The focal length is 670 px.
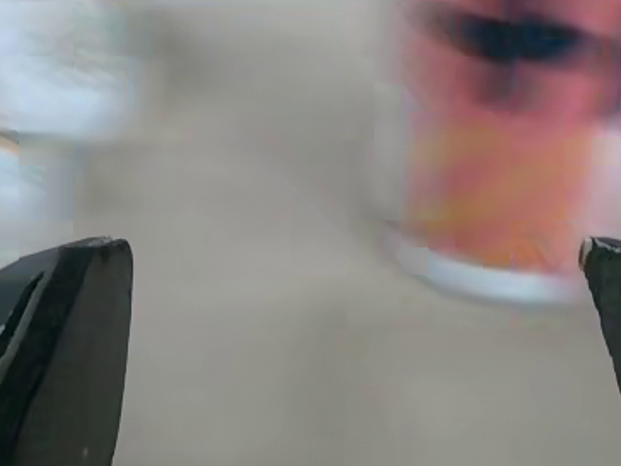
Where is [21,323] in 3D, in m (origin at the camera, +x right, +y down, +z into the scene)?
(-0.029, 0.009, 0.067)

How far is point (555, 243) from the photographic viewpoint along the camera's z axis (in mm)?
150

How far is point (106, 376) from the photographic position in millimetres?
83

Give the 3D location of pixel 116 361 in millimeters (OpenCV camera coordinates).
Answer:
(-25, 17, 88)

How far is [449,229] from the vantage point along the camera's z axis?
159mm

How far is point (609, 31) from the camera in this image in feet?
0.37

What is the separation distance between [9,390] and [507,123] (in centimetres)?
10.3

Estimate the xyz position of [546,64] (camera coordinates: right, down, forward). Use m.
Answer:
(0.043, -0.031, 0.120)

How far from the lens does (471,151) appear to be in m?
0.14

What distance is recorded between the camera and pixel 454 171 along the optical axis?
5.77 inches

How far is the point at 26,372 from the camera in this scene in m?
0.06

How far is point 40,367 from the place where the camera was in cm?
6.4

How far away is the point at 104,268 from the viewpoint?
0.279ft

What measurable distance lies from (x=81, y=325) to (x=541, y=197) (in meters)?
0.10

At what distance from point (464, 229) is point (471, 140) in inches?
1.00
